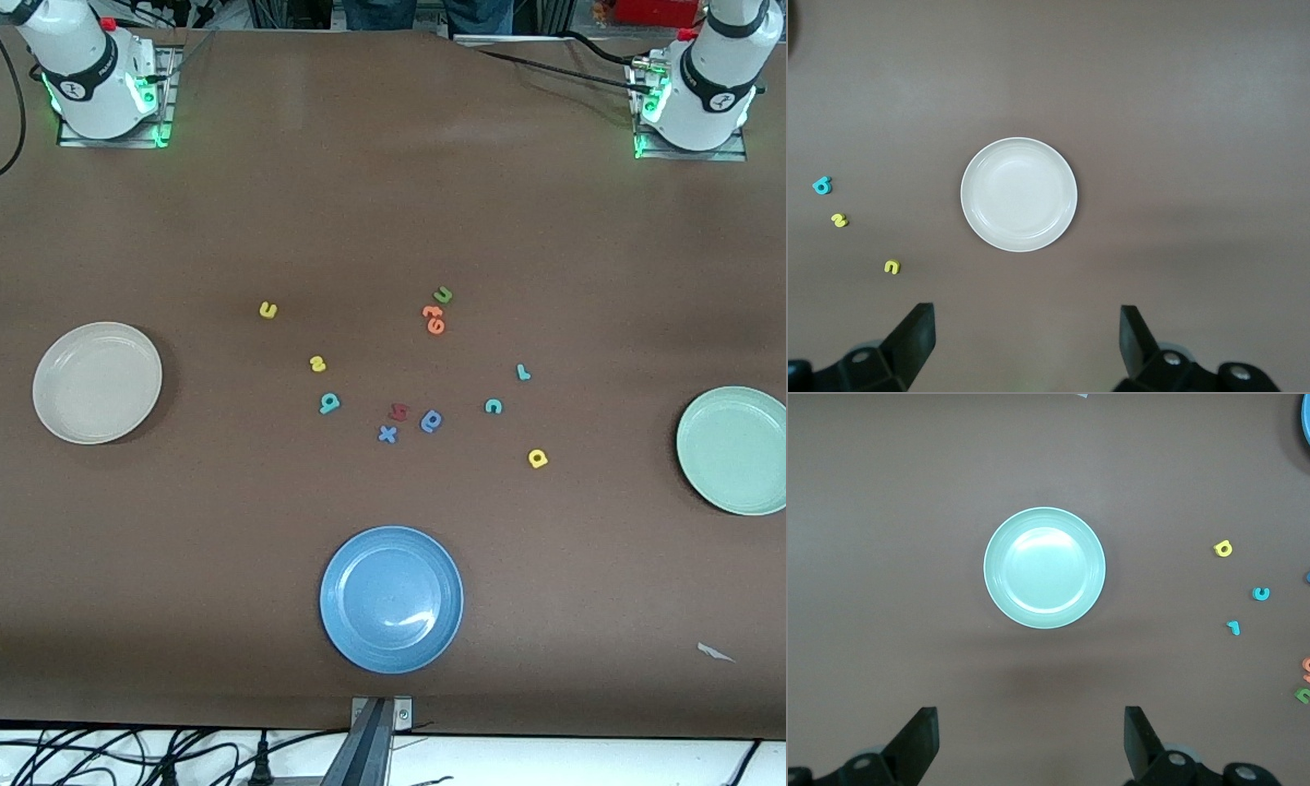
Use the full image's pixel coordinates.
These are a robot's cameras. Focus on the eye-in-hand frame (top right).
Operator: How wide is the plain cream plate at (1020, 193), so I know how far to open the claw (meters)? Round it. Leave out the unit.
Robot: 0.20
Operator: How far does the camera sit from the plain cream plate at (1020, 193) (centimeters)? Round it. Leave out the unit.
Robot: 55
